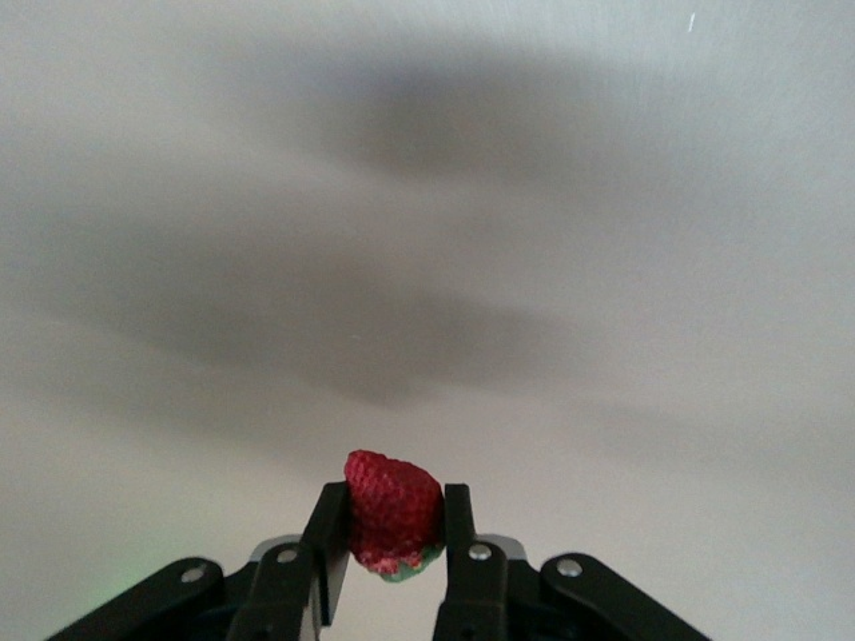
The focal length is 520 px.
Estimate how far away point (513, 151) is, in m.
0.188
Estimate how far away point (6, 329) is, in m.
0.262
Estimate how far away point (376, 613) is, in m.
0.337
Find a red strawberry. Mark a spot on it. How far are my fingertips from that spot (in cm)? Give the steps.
Where the fingertips would meet: at (396, 510), depth ≈ 16.4 cm
Red strawberry: at (396, 500), depth ≈ 14.6 cm
Ahead = object depth − fingertip depth = 14.6 − 16.4 = -1.8 cm
Right of the fingertips ≈ 0.1 cm
Down from the fingertips ≈ -1.0 cm
Total distance = √(ahead² + right² + down²) = √((-1.8)² + 0.1² + (-1.0)²) = 2.1 cm
